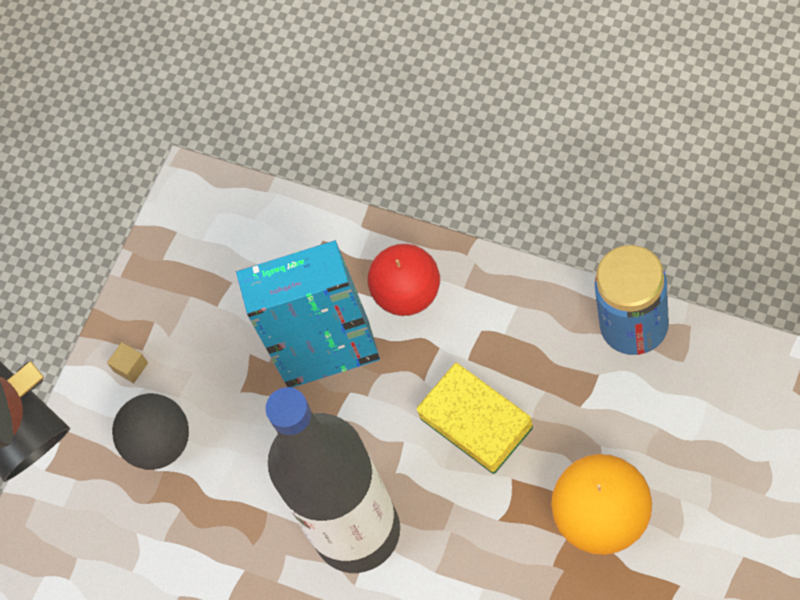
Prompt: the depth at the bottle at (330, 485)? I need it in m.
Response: 1.43 meters

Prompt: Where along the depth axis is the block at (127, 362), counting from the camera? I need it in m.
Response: 1.69 meters

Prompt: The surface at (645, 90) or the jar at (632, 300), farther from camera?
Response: the surface at (645, 90)

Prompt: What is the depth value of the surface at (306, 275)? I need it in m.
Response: 1.54 meters

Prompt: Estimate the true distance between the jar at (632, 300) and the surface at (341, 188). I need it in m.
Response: 1.07 meters

